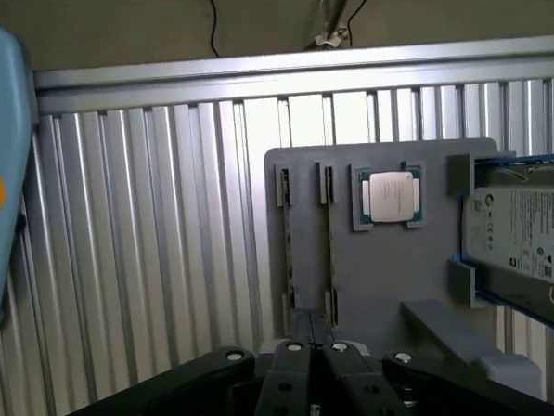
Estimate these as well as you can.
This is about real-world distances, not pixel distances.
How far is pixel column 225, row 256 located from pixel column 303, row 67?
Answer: around 18.3 centimeters
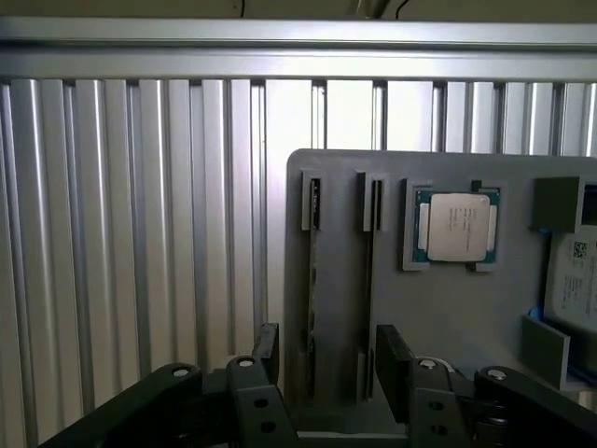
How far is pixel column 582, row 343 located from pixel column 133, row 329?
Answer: around 27.9 centimeters
